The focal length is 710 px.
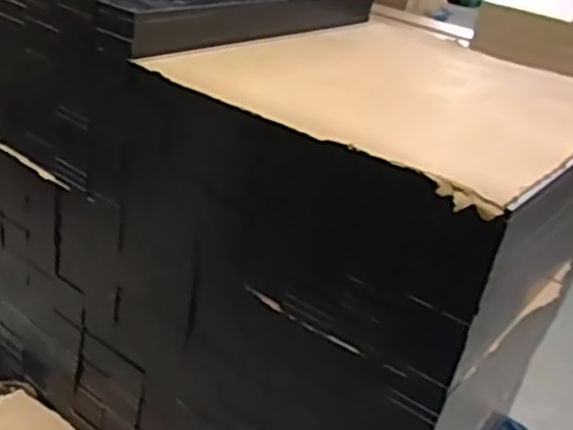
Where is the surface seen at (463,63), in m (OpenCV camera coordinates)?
(0.340, -0.298, 1.451)

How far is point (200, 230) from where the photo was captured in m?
1.13

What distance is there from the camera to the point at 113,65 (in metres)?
1.13

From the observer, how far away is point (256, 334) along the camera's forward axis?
1.12m

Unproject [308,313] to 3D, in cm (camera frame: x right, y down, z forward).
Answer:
(2.8, 14.5, 104.4)

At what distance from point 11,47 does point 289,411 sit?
81.9cm

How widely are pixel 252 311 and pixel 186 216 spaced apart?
7.34 inches

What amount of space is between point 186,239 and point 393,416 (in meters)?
0.42

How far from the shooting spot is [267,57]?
1387mm

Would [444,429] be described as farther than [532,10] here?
No

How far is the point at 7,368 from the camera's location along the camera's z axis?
62.23 inches

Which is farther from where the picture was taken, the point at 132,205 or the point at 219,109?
the point at 132,205

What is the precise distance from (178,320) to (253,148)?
0.39 metres

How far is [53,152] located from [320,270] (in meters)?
0.59

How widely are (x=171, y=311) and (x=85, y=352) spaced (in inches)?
11.52

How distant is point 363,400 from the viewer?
1.03 meters

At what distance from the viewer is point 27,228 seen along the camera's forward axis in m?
1.41

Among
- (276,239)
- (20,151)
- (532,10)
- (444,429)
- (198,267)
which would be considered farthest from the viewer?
(532,10)

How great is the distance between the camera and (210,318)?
1.18 m

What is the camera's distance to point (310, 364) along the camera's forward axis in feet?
3.51

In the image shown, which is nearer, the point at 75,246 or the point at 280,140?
the point at 280,140

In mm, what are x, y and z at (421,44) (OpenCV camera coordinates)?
(262, -340, 1463)

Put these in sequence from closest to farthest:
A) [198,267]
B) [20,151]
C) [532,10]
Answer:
[198,267], [20,151], [532,10]
